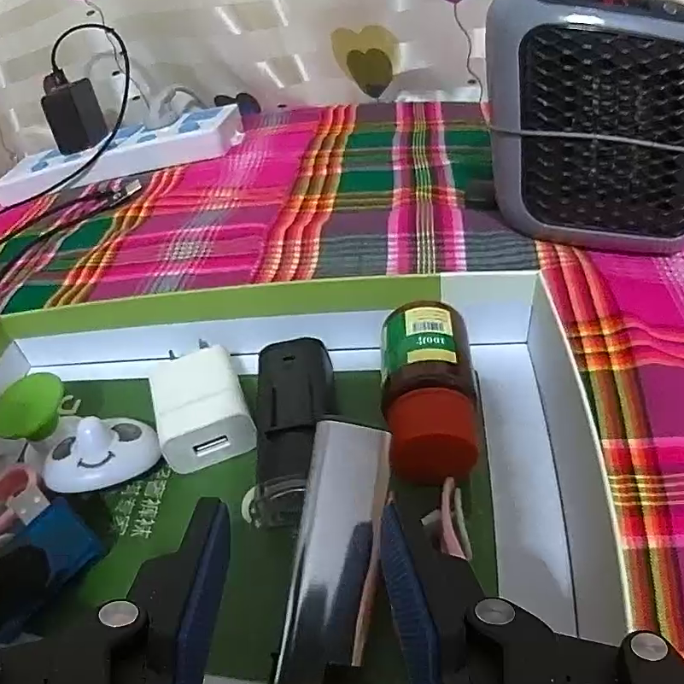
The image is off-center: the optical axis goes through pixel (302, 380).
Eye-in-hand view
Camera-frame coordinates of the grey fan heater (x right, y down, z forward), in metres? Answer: (0.129, -0.127, 0.168)
